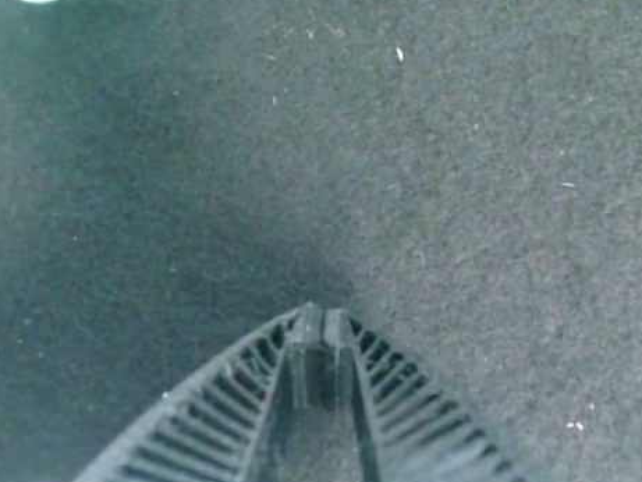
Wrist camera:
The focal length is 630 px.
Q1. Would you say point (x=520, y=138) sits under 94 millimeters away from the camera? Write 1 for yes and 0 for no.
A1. 0

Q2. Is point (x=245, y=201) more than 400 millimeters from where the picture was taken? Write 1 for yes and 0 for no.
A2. 0

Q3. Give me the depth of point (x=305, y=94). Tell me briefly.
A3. Along the camera's viewing axis, point (x=305, y=94) is 161 millimeters out.

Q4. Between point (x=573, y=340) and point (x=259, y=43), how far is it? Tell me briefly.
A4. Taking depth into account, point (x=259, y=43) and point (x=573, y=340) are 108 millimeters apart.

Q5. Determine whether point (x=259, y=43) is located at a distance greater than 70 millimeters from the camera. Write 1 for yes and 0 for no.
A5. 1

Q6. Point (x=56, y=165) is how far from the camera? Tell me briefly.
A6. The distance between the lens and point (x=56, y=165) is 165 millimeters.

